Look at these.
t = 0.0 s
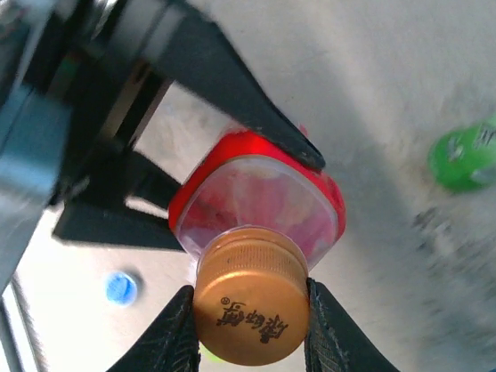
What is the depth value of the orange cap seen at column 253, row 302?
About 8.2 cm
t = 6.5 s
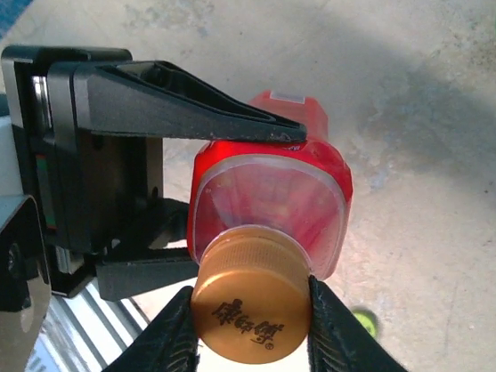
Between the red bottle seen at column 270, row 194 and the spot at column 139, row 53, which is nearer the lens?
The red bottle seen at column 270, row 194
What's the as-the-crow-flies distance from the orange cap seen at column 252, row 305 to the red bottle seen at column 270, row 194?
About 4.1 cm
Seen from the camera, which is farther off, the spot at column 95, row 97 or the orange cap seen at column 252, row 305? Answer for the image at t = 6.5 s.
The spot at column 95, row 97
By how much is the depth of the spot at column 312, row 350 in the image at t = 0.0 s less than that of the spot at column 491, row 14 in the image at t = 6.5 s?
25.7 cm
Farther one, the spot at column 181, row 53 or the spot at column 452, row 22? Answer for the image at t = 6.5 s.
The spot at column 181, row 53
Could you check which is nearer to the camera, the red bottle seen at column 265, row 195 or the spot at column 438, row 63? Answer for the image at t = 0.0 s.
The red bottle seen at column 265, row 195
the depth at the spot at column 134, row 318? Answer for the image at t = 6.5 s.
About 36.6 cm
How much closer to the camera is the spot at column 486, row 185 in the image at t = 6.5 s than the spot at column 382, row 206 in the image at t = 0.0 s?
7.4 cm
